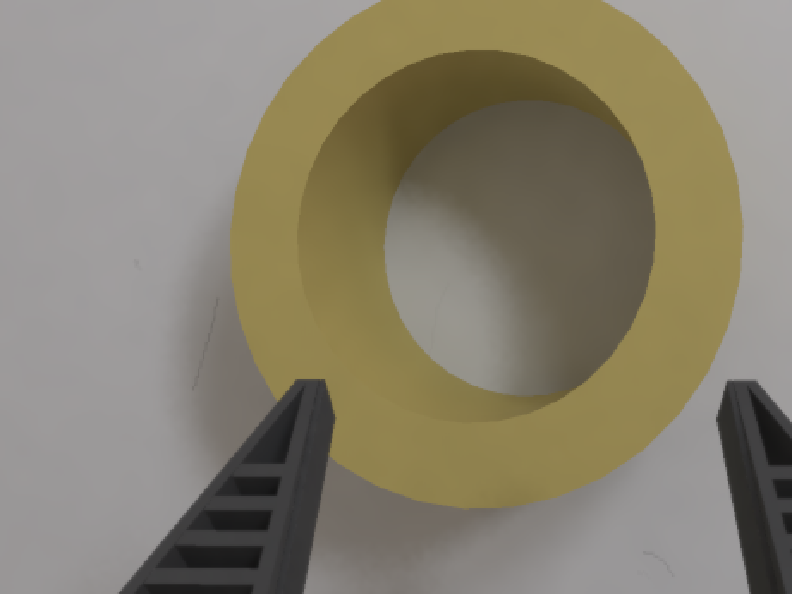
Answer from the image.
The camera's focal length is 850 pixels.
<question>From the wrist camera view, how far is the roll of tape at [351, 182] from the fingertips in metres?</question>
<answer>Something like 0.103 metres.</answer>
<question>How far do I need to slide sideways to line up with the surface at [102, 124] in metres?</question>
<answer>Should be 0.126 metres left.</answer>
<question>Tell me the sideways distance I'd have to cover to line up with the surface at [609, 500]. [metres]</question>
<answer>My estimate is 0.022 metres right.</answer>
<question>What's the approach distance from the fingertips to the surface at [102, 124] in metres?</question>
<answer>That'd be 0.136 metres.</answer>
